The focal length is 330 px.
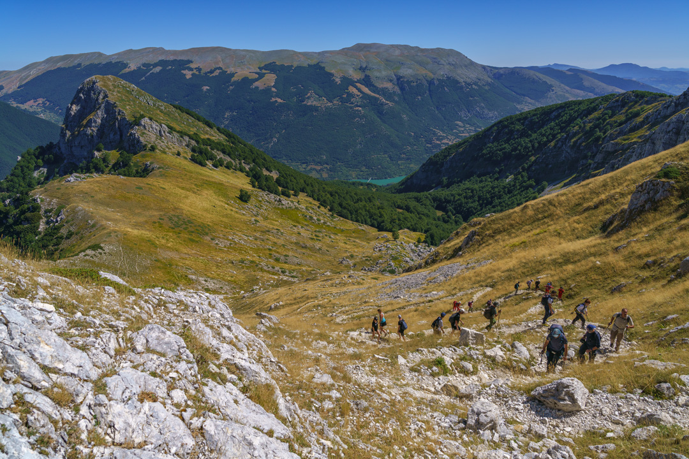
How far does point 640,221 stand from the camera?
31344 millimetres

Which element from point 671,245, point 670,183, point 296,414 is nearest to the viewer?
point 296,414

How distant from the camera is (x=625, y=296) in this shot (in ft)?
73.6

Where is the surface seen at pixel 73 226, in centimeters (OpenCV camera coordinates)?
(-5810, -62, 7175)

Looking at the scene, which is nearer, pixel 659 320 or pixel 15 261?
pixel 15 261

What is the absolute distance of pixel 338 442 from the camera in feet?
38.3

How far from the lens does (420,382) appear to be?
17.3m

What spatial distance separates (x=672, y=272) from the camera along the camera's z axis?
22.1 metres

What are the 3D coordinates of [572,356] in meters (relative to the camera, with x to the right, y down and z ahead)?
(11.92, 6.65, 17.48)

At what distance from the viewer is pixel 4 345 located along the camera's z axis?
26.4 ft

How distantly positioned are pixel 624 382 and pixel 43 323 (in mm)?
20518

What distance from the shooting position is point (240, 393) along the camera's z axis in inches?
457

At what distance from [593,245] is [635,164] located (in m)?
24.2

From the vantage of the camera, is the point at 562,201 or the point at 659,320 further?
the point at 562,201

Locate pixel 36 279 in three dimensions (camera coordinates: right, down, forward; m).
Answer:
(-11.34, 1.85, 12.32)

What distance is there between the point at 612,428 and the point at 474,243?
4303cm

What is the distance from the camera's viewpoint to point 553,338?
1617 cm

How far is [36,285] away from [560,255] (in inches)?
1529

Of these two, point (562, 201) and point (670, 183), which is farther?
point (562, 201)

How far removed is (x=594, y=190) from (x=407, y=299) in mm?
30569

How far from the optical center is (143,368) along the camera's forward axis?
10320mm

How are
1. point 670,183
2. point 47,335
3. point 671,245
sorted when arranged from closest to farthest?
point 47,335 < point 671,245 < point 670,183

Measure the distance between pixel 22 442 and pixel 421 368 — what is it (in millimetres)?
16245
